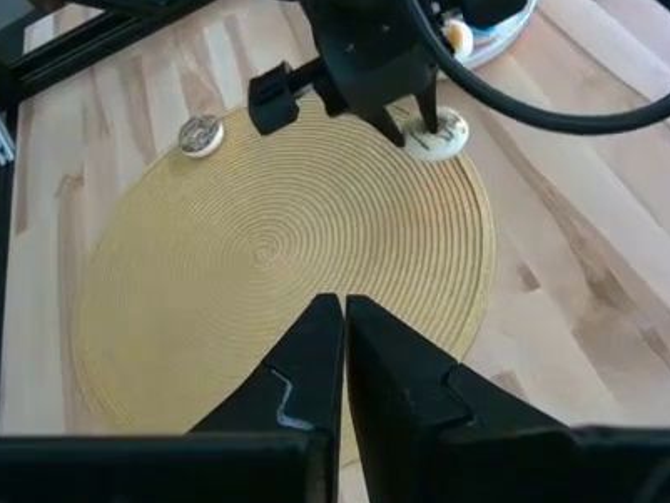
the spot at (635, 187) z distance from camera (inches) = 16
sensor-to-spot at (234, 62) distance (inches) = 24
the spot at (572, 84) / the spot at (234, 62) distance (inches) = 14
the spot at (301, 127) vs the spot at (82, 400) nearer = spot at (82, 400)
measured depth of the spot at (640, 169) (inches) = 16
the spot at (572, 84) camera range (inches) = 18
